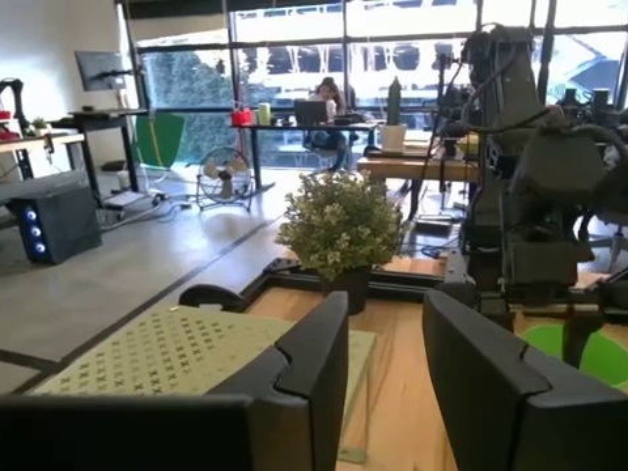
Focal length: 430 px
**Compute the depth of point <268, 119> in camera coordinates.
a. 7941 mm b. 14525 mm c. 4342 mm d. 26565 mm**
c

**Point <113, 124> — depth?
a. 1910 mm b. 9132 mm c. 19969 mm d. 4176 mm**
d

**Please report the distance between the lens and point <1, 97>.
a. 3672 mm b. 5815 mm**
a

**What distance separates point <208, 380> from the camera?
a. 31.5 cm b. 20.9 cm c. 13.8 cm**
a

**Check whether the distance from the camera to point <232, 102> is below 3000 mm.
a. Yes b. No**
b

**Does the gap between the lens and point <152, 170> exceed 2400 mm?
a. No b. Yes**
b

